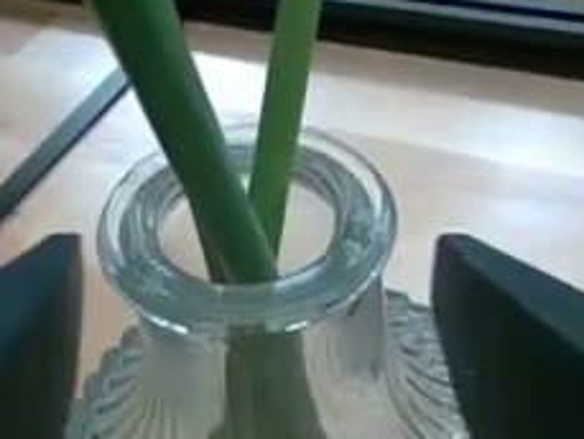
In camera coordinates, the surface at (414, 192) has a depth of 27.3 centimetres.
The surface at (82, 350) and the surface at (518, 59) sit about 19.2 centimetres from each other.
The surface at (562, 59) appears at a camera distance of 31.5 centimetres.
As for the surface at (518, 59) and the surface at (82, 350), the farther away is the surface at (518, 59).
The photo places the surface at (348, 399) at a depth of 11.4 centimetres.
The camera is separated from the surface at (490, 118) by 29.6 centimetres.
